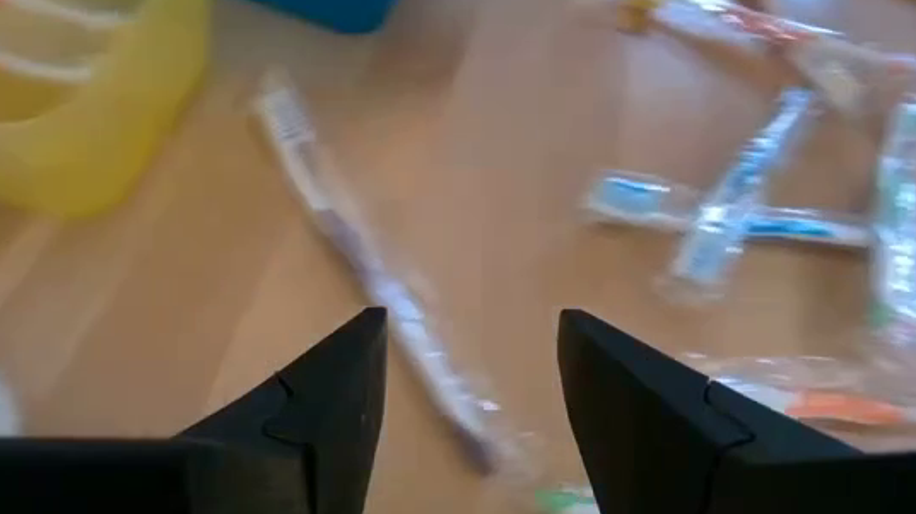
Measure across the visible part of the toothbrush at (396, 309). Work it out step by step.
Actual span ~ 19.0 cm
Edges: (263, 88), (493, 470)
Apparent span = sqrt((493 - 263)**2 + (470 - 88)**2) = 446 px
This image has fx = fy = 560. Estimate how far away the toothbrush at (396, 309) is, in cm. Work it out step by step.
Depth = focal length * actual span / apparent span = 560 * 19.0 / 446 = 23.9 cm
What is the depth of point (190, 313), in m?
0.207
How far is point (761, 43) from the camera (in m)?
0.356
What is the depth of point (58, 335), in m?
0.195
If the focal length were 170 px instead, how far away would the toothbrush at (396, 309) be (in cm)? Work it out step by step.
Depth = focal length * actual span / apparent span = 170 * 19.0 / 446 = 7.2 cm
